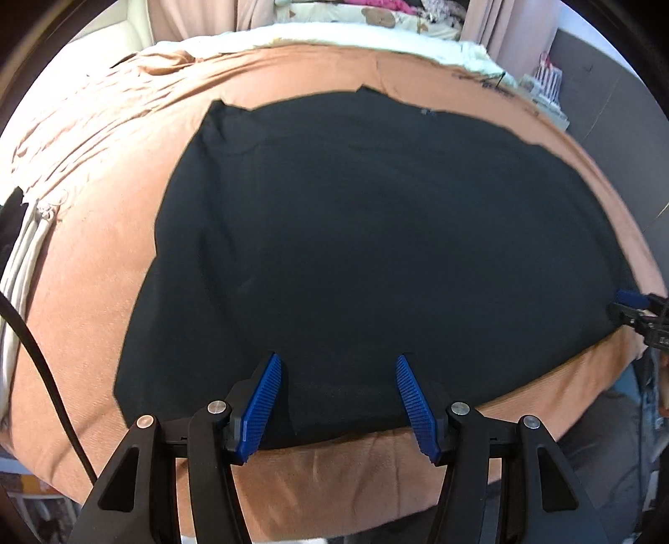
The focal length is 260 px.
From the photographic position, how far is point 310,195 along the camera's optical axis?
0.550 feet

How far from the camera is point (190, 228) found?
146 mm

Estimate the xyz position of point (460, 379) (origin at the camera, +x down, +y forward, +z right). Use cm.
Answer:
(5.1, 12.5, 6.9)

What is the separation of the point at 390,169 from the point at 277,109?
15.2cm

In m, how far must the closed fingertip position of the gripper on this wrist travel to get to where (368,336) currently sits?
0.020

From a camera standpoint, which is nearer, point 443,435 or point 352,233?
point 443,435

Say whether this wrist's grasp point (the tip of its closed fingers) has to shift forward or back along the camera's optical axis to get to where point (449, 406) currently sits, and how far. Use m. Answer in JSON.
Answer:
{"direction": "back", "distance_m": 0.056}

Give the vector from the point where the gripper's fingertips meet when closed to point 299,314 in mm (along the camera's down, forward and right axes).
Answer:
(-21, 3, -20)

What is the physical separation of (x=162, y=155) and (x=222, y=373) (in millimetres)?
277

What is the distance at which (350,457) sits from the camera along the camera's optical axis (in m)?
0.108

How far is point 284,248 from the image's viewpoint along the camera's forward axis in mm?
148

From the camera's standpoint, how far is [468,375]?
4.96 inches

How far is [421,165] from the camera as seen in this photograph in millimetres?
197

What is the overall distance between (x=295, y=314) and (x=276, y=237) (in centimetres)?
5.0

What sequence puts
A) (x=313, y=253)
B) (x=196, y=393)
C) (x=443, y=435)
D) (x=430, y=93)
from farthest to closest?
(x=430, y=93) → (x=313, y=253) → (x=196, y=393) → (x=443, y=435)

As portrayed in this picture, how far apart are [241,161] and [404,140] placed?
0.500 ft

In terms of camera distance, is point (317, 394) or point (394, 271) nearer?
point (317, 394)

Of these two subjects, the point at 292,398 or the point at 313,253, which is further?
the point at 313,253

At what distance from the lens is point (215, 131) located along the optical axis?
0.654 feet

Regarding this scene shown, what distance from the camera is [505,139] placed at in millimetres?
267

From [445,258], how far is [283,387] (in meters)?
0.124

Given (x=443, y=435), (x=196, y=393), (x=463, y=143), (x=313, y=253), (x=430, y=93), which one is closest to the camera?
(x=443, y=435)

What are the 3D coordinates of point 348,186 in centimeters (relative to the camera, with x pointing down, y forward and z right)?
(-7.3, 17.4, 0.8)

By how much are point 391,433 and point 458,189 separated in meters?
0.192

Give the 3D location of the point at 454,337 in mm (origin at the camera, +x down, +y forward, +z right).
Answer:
(28, 134, 67)

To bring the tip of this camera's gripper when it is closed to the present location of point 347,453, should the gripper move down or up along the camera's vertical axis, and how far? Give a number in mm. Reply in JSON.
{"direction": "down", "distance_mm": 47}

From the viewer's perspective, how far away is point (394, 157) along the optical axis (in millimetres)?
197
